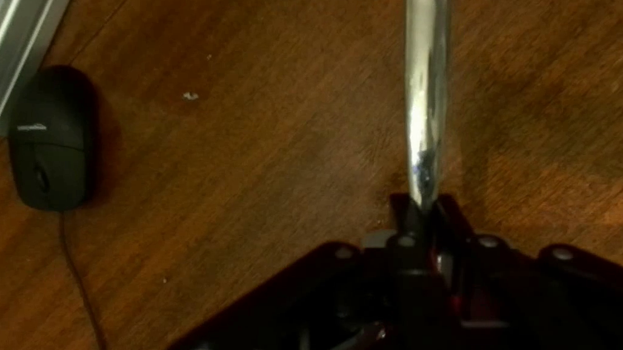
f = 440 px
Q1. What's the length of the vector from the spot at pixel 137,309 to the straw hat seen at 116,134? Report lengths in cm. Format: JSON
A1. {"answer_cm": null}

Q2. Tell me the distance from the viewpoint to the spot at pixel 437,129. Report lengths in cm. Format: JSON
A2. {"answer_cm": 14.3}

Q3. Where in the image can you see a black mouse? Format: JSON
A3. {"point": [53, 138]}

